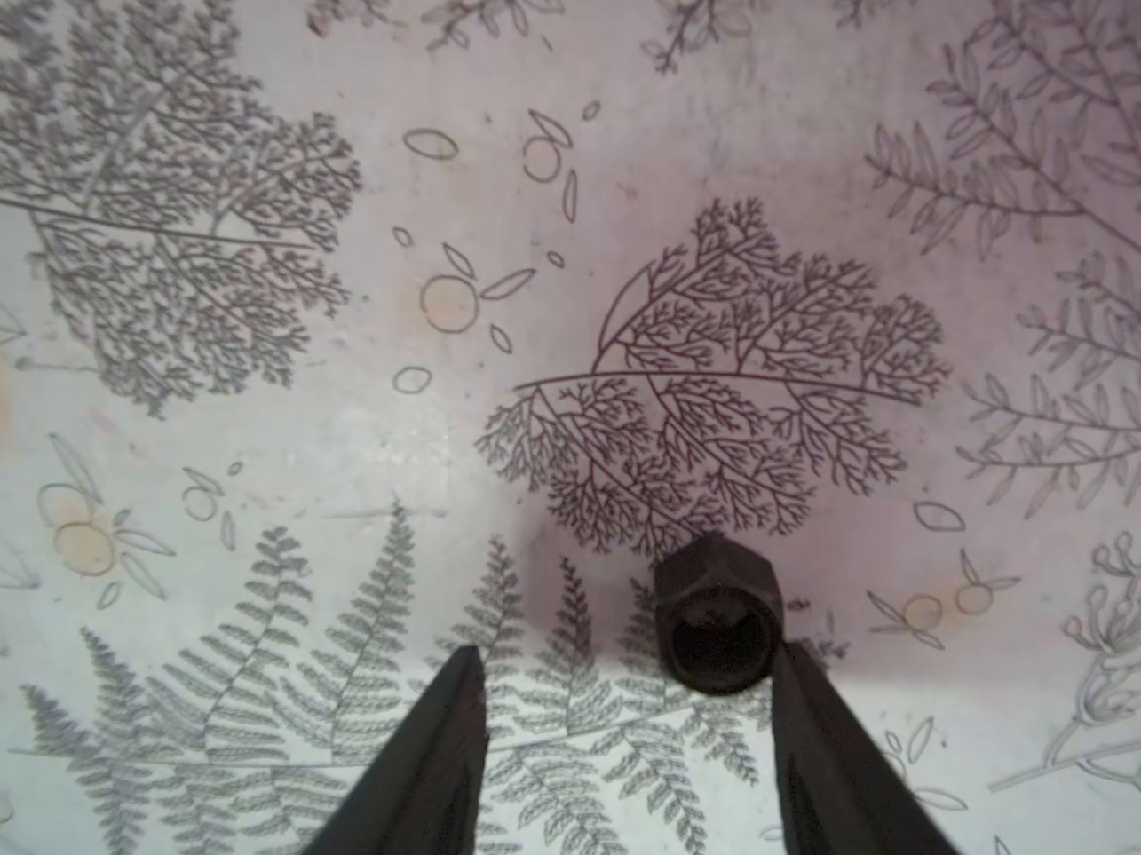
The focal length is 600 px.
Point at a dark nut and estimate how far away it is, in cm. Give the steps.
Position in the image: (719, 593)
Endpoints: (655, 617), (782, 613)
Span in the image = √((782 − 655)² + (617 − 613)²) = 127 px
Physical span ≈ 2.0 cm
Depth = focal length × physical span ÷ span in the image = 600 × 2.0 ÷ 127 = 9.4 cm
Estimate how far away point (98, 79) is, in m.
0.090
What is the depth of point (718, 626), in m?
0.101
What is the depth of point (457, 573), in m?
0.109
